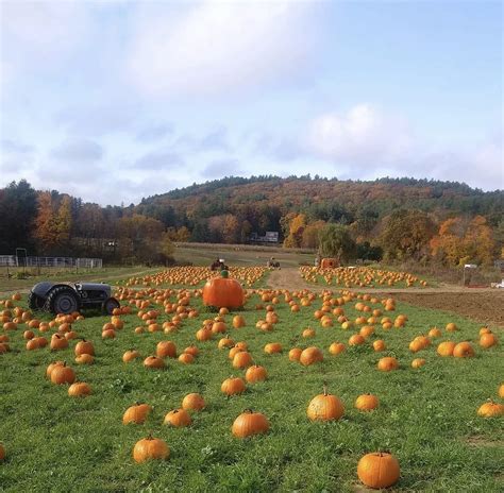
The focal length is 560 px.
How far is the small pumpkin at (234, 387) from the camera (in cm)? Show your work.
Edges: (220, 386), (246, 386)
Physical size ≈ 36.3 cm
Apparent size = 246 − 220 = 26 px
Depth = focal length × physical size / apparent size = 560 × 36.3 / 26 = 781.8 cm
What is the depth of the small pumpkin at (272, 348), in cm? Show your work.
Edges: (264, 349), (282, 347)
Physical size ≈ 36.4 cm
Apparent size = √((282 − 264)² + (349 − 347)²) = 18 px
Depth = focal length × physical size / apparent size = 560 × 36.4 / 18 = 1132.4 cm
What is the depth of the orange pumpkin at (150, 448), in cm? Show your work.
Edges: (132, 451), (168, 446)
Physical size ≈ 36.7 cm
Apparent size = √((168 − 132)² + (451 − 446)²) = 36 px
Depth = focal length × physical size / apparent size = 560 × 36.7 / 36 = 570.9 cm
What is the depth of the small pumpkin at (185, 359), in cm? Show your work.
Edges: (178, 358), (194, 358)
Physical size ≈ 30.5 cm
Apparent size = 194 − 178 = 16 px
Depth = focal length × physical size / apparent size = 560 × 30.5 / 16 = 1067.5 cm
